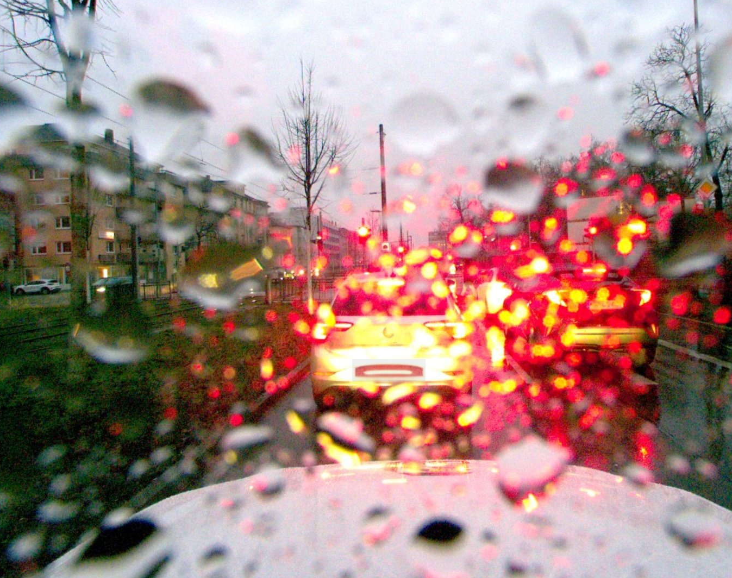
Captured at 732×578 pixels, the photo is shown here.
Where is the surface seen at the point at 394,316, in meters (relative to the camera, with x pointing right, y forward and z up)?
(0.32, 5.30, -0.27)

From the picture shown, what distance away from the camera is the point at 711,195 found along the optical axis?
12966 mm

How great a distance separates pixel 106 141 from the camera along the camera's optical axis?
5.12 m

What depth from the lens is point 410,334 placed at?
5260 millimetres

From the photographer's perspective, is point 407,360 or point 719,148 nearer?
point 407,360

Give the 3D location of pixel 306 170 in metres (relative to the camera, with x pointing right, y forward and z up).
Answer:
(-1.54, 14.50, 3.20)

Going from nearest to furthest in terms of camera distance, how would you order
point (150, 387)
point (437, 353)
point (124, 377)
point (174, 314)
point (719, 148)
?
point (437, 353), point (150, 387), point (124, 377), point (719, 148), point (174, 314)

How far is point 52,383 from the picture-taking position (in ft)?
23.9

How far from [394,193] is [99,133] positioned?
1063 inches

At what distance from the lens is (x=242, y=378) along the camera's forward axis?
7009mm

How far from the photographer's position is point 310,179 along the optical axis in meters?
14.6

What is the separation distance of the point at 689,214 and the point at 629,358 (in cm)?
847

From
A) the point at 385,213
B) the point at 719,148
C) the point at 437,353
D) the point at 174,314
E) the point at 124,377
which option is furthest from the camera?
the point at 385,213

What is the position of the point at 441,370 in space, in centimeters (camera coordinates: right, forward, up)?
(78, 523, -79)

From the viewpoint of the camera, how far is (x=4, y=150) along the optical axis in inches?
2521

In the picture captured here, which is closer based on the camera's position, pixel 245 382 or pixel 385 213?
pixel 245 382

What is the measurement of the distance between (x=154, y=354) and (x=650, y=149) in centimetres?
1301

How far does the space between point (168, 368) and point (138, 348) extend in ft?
8.90

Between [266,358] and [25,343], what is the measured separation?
23.9ft

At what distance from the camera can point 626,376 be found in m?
6.81

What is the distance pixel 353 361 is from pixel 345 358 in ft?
0.32

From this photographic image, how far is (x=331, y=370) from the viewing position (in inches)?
211

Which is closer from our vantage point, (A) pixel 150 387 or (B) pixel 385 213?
(A) pixel 150 387
